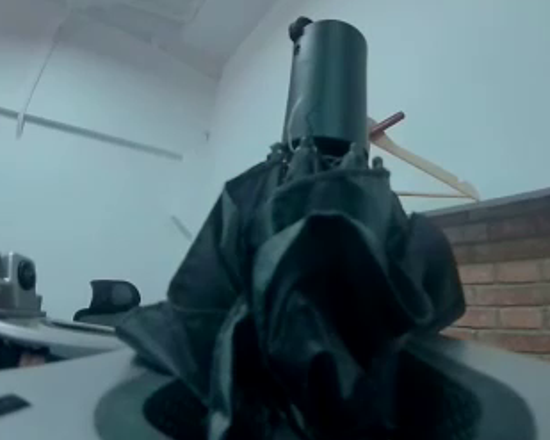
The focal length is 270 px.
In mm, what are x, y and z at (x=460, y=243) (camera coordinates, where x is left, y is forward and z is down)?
(-504, 637, 72)

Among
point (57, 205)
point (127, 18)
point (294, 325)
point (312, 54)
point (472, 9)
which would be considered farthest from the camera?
point (127, 18)

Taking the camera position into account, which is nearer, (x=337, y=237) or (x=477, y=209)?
(x=337, y=237)

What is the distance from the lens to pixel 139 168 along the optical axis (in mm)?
1926

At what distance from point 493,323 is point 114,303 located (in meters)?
1.714

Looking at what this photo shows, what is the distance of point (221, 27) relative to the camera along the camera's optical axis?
1.881 m

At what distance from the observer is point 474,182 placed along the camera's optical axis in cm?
52.4

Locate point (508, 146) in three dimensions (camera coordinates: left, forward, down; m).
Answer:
(-0.524, 0.462, -0.158)

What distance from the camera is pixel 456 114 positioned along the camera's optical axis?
1.880 ft

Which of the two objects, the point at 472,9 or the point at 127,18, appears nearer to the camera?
the point at 472,9

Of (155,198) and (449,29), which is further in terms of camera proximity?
(155,198)

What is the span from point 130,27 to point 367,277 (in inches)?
109.10

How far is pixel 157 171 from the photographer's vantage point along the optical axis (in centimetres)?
199.9

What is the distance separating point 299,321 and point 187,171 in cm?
220.9

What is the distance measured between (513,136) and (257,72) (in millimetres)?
1577

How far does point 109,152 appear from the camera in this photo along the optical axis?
1815mm

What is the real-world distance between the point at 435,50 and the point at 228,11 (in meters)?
1.770

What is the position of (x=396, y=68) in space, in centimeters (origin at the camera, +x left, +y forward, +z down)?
(-39.3, 74.8, -49.9)

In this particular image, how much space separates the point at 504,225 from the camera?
53.7cm

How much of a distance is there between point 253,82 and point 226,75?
63.7 cm

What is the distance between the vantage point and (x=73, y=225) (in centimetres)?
164.3

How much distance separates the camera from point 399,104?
72.9 cm

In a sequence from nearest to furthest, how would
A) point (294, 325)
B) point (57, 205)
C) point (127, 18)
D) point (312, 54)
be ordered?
point (294, 325)
point (312, 54)
point (57, 205)
point (127, 18)
